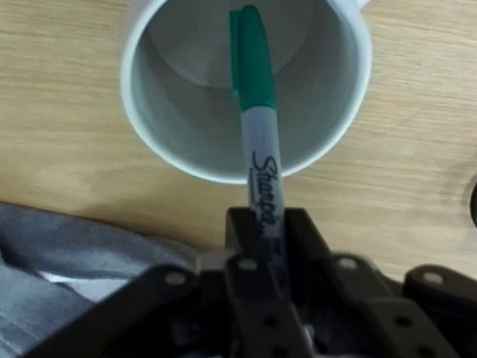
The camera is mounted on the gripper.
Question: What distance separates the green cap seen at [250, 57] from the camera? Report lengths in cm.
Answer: 19.1

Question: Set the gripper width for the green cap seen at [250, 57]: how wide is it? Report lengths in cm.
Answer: 1.5

